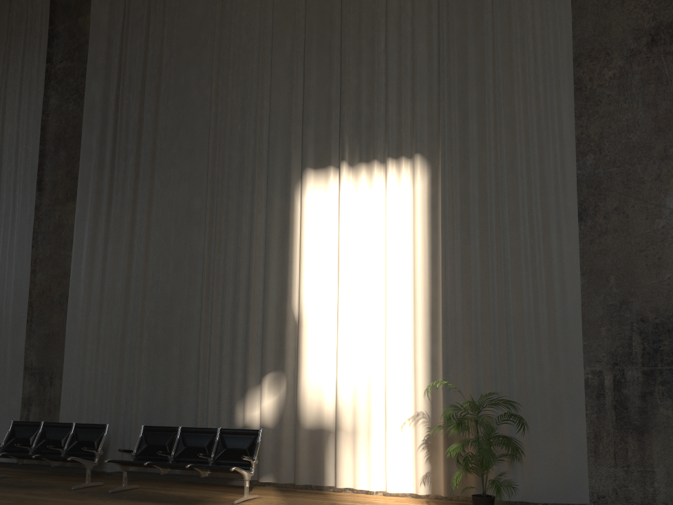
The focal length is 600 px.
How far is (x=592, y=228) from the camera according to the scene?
736 cm

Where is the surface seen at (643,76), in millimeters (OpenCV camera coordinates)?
(3663, -2078, 7590)

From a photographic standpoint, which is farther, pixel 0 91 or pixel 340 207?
pixel 0 91

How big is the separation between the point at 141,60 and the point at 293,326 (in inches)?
207

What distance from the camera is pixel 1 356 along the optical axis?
10105mm

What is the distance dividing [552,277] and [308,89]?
4340 millimetres

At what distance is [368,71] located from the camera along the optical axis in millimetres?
8789

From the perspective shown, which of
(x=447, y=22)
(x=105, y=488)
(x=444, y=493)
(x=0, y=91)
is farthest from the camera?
(x=0, y=91)

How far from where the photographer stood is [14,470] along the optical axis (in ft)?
30.8

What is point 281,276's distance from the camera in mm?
8536

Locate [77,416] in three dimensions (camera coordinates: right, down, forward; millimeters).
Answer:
(-4080, 2568, 9231)

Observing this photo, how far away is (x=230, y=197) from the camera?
911 cm

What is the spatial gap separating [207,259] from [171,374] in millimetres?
1788

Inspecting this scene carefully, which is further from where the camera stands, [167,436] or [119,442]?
[119,442]

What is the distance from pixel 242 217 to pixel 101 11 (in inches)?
193

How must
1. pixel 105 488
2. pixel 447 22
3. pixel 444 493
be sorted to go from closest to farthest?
pixel 444 493 < pixel 105 488 < pixel 447 22

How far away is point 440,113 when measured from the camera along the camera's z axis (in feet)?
26.9

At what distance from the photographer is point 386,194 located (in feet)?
27.0

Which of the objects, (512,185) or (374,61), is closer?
(512,185)

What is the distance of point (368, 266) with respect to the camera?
26.6 ft

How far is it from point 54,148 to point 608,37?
8865mm

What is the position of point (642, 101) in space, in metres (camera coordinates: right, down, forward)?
(3.63, -1.77, 7.52)

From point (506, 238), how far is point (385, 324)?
1.84m
